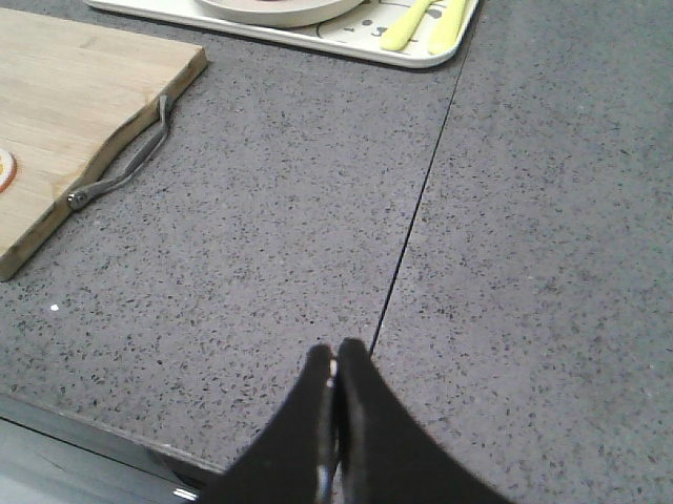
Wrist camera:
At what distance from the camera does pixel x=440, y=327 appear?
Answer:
11 in
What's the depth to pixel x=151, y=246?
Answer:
13 in
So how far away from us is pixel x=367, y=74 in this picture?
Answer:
17 in
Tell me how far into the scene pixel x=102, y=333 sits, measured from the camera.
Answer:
11 in
